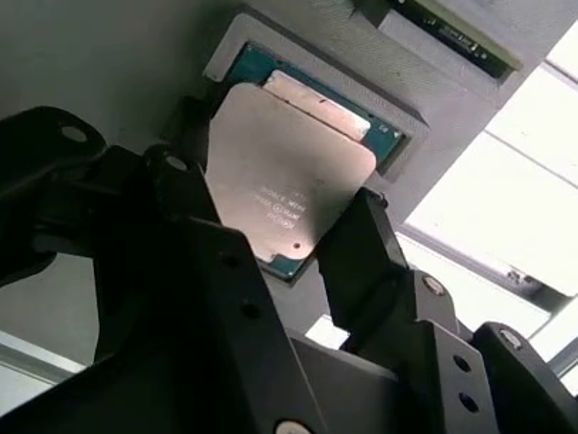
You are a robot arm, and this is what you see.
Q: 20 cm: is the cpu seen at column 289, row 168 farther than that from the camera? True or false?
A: false
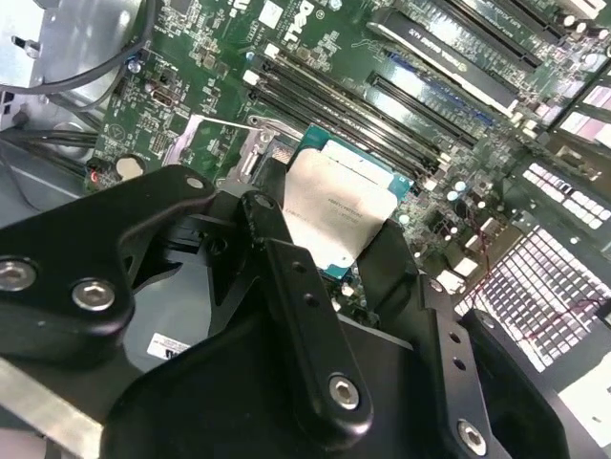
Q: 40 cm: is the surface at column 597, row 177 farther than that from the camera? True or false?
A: false
